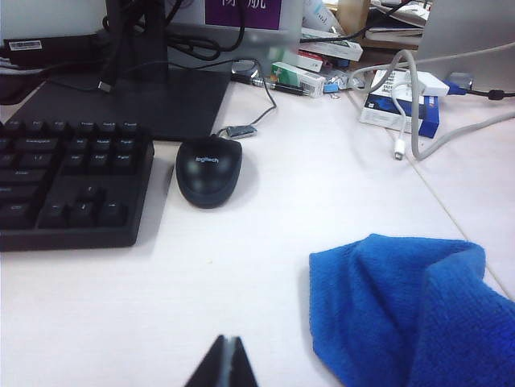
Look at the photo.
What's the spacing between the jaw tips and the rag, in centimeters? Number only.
16.4
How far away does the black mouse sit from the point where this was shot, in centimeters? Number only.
32.2
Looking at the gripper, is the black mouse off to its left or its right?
left
